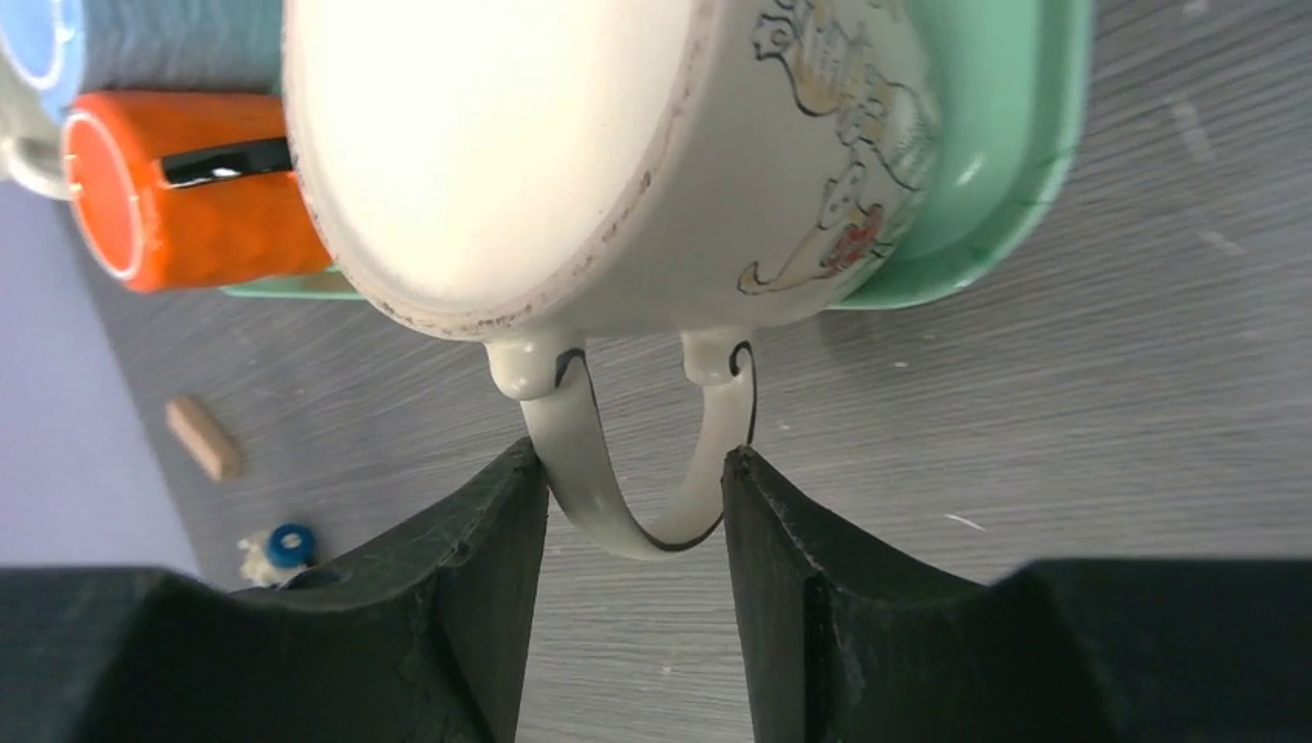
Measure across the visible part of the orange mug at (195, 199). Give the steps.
Physical size ≈ 8.1 cm
Endpoints: (181, 93), (207, 287)
Size in the image = √((207 − 181)² + (287 − 93)²) = 196 px
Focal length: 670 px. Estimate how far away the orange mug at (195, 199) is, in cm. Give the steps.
Depth = focal length × physical size ÷ size in the image = 670 × 8.1 ÷ 196 = 27.7 cm
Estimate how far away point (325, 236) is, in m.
0.124
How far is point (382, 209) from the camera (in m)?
0.113
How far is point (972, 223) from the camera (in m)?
0.172
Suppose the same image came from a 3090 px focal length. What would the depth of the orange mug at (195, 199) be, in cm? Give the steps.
Depth = focal length × physical size ÷ size in the image = 3090 × 8.1 ÷ 196 = 127.7 cm
